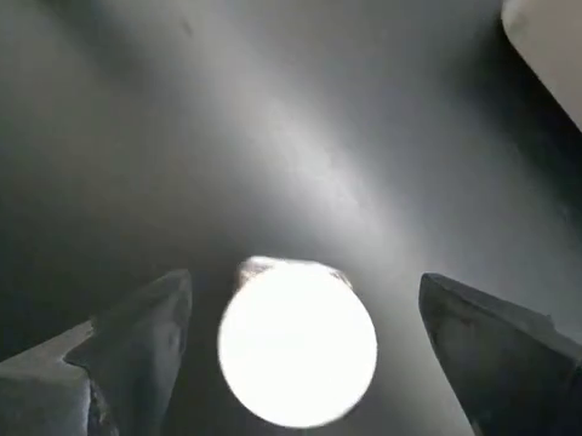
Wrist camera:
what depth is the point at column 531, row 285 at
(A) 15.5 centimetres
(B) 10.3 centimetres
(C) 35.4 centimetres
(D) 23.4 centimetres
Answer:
D
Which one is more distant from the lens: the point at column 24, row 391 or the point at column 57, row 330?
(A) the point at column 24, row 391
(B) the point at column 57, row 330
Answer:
B
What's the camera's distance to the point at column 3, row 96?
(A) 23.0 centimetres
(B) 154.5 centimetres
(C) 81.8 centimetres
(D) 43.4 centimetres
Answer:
A
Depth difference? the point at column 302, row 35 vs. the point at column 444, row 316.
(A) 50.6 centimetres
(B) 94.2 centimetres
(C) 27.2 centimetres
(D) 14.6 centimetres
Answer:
D
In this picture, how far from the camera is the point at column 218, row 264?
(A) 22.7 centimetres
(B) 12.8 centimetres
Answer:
A
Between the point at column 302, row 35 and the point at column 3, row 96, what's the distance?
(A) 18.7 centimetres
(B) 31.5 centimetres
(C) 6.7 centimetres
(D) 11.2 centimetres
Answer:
A
